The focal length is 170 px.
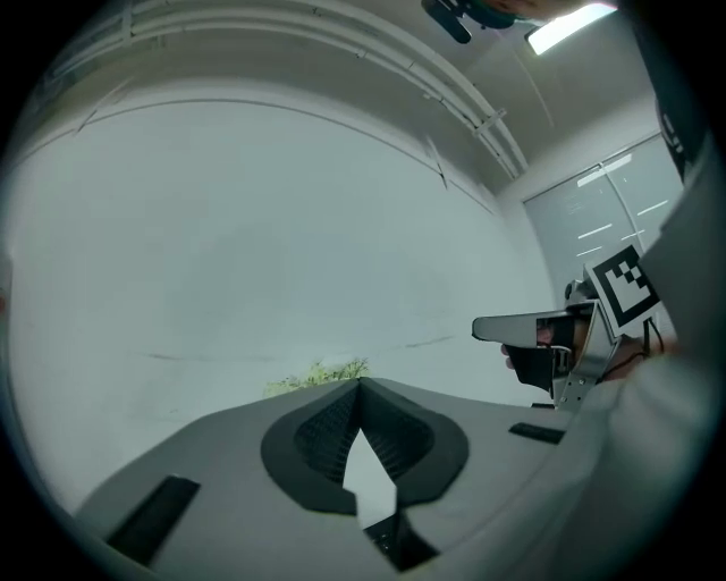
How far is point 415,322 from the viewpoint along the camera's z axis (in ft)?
2.026

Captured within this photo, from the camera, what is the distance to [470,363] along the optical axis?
0.732 m

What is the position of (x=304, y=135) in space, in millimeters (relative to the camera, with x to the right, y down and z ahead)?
(-262, -701, 593)

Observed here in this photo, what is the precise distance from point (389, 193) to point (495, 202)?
6.863 feet

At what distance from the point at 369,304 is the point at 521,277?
2.065 m

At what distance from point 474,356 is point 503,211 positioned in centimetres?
229.9

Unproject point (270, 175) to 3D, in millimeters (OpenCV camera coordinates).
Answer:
(-318, -399, 484)

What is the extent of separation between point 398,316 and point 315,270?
318 millimetres

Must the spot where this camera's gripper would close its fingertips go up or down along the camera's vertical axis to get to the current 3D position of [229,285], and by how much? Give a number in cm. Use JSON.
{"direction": "up", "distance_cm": 6.6}

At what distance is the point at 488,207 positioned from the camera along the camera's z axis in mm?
1525

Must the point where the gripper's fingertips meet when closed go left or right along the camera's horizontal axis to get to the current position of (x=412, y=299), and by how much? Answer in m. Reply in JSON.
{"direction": "right", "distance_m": 0.181}

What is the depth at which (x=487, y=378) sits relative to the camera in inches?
31.14

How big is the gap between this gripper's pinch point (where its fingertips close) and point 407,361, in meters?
0.515

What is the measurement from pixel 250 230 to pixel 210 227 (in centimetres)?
11.8

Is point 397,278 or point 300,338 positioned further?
point 397,278

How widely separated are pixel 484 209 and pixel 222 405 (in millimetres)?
2235

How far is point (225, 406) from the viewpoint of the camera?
0.297 metres

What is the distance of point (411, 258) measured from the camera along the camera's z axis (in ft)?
2.253

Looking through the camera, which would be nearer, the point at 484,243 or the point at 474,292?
the point at 474,292

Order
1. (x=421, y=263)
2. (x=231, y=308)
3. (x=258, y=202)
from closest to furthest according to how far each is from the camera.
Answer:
(x=231, y=308) < (x=258, y=202) < (x=421, y=263)

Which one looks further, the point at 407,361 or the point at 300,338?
the point at 407,361

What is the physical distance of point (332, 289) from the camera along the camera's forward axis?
499 mm

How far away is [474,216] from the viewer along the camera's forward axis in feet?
3.947

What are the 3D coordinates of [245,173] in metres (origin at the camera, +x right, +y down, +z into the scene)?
(-0.394, -0.397, 0.443)

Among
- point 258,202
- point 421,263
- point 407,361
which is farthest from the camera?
point 421,263

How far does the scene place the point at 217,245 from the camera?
1.219 ft

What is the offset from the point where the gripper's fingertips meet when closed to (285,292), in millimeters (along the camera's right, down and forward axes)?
(-215, -49, 325)
